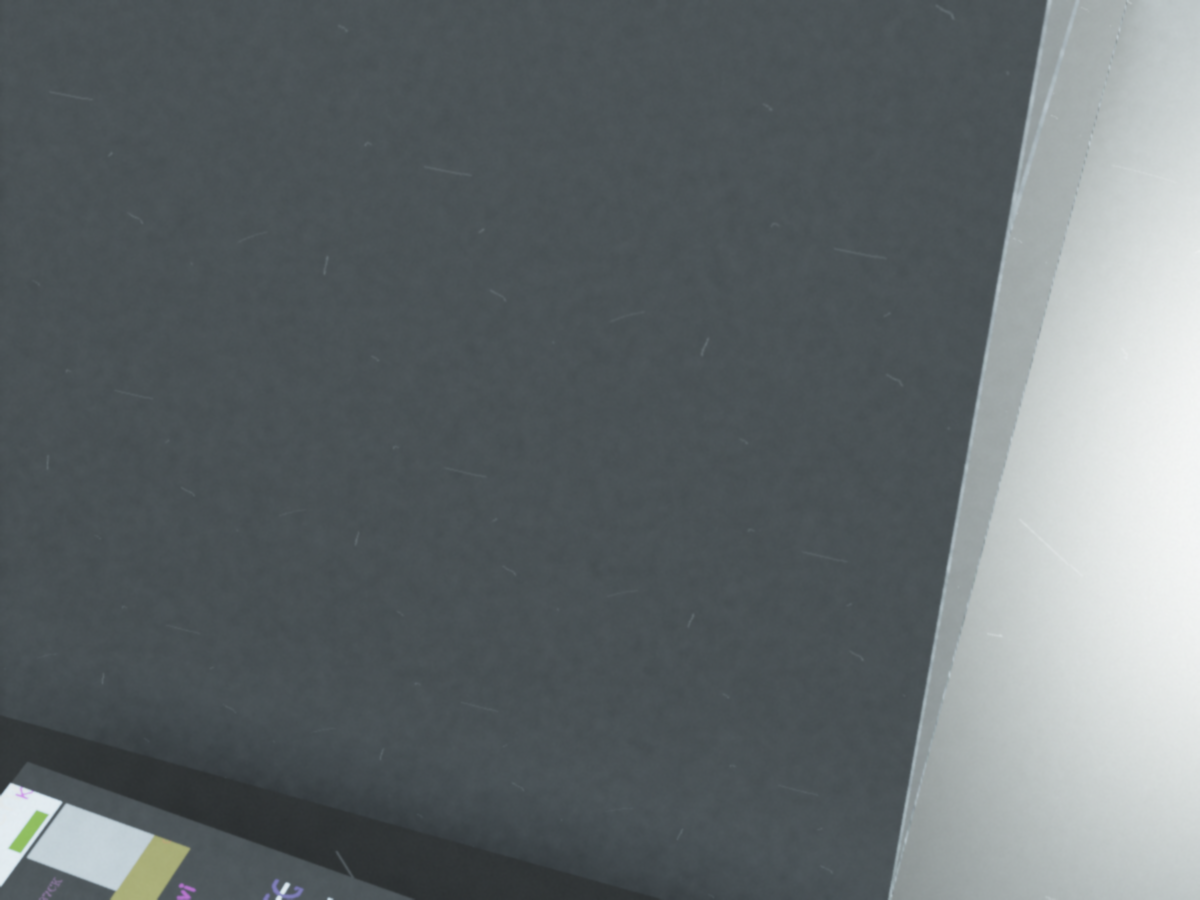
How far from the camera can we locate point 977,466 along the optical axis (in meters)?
0.49

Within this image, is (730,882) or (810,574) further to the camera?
(730,882)

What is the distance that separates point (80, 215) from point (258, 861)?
0.13 metres

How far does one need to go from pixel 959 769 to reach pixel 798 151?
0.638ft

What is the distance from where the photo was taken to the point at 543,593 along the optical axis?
0.35m

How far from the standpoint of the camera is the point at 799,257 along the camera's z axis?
0.29 metres

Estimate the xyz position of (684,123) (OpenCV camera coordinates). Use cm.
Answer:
(1.2, -4.5, 27.9)

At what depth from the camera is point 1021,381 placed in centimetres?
50.9

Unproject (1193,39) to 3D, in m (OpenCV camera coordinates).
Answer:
(0.185, -0.128, 0.635)

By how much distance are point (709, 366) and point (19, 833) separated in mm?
171

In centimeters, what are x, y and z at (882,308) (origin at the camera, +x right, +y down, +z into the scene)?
(4.0, -2.0, 28.9)

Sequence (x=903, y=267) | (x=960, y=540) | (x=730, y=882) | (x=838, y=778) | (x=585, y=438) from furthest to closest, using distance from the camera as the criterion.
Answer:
1. (x=960, y=540)
2. (x=730, y=882)
3. (x=838, y=778)
4. (x=585, y=438)
5. (x=903, y=267)

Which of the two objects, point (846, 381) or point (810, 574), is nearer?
point (846, 381)

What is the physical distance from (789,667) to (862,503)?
0.04 metres

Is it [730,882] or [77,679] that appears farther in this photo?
[77,679]

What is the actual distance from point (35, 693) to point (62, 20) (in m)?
0.18

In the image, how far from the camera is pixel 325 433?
0.34 metres

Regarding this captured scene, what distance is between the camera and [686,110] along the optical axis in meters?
0.28

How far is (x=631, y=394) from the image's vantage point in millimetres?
316

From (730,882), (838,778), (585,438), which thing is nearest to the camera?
(585,438)

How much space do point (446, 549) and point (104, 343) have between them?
0.07 metres

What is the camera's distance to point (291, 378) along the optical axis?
0.34 metres

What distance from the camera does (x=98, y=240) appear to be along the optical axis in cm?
33.1
